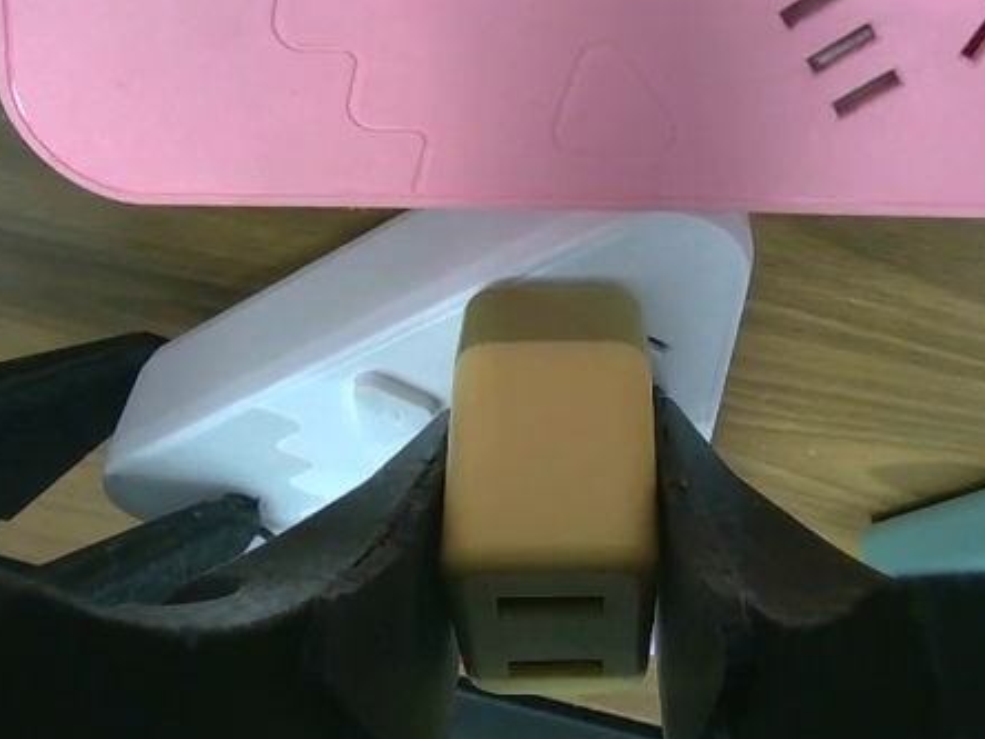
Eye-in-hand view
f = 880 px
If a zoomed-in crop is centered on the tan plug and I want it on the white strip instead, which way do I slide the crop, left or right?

left

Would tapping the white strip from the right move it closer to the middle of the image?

no

